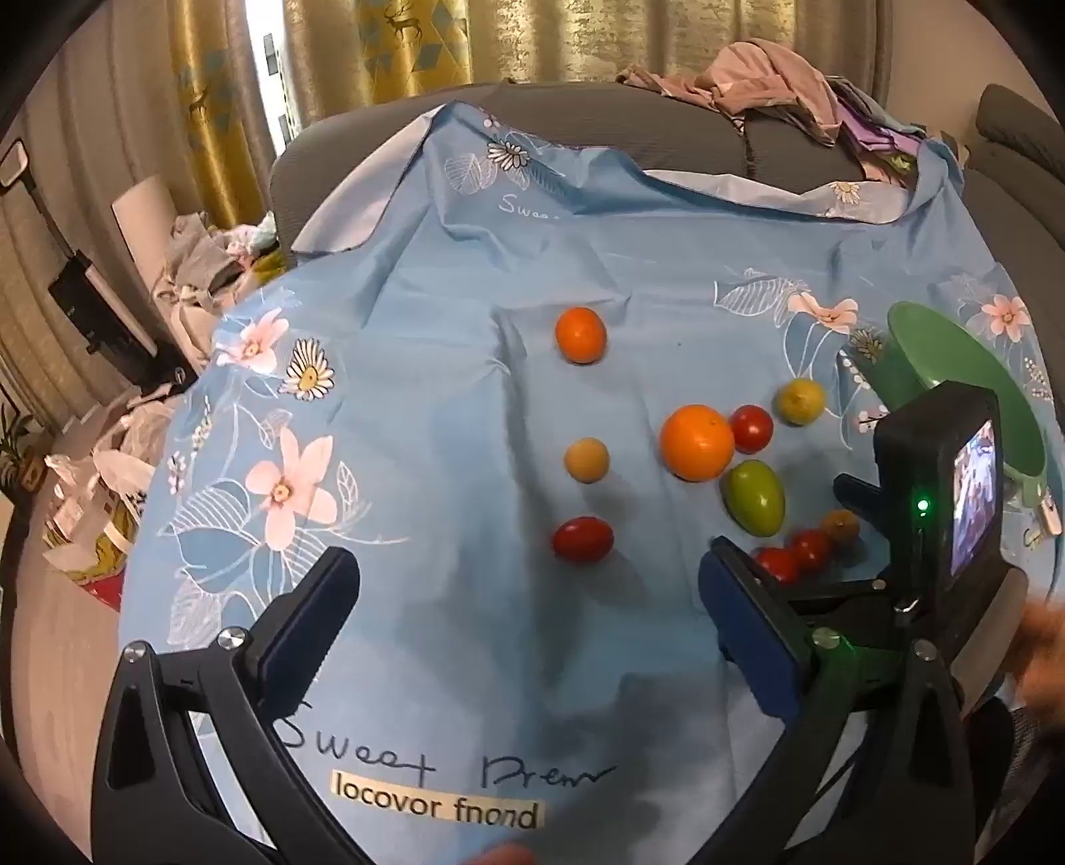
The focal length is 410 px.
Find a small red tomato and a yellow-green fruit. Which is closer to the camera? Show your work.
Small red tomato: pixel (586, 539), depth ≈ 20.0 cm
Yellow-green fruit: pixel (586, 458), depth ≈ 23.7 cm
Comparison: 20.0 < 23.7
Closer: small red tomato
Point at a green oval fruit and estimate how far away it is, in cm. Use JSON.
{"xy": [752, 491], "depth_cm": 20.1}
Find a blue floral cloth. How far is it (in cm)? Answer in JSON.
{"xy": [390, 404], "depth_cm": 28.5}
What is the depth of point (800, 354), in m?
0.293
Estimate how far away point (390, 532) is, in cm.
22.4
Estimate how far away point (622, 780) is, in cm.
11.9
